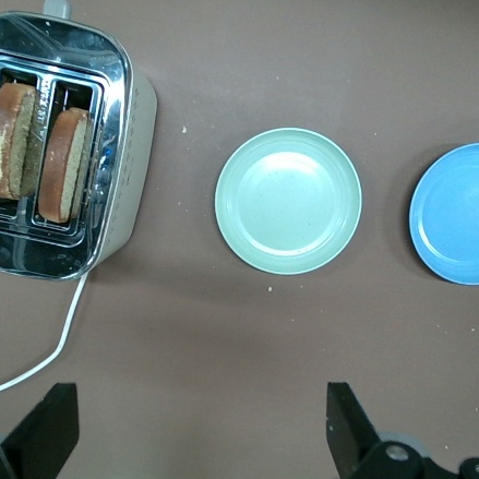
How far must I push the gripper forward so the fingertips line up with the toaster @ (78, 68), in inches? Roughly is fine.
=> approximately 10 in
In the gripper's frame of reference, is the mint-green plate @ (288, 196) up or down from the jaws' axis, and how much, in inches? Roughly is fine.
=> 3 in up
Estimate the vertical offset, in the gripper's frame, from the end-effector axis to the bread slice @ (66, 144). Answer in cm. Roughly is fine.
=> 12 cm up
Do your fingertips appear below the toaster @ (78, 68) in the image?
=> yes
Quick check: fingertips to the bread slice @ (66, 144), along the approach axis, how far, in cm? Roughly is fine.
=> approximately 20 cm
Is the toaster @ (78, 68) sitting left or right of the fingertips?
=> left
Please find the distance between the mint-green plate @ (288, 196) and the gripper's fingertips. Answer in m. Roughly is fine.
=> approximately 0.45 m
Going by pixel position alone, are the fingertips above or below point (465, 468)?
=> above
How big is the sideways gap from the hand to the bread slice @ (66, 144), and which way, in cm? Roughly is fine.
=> 13 cm to the left
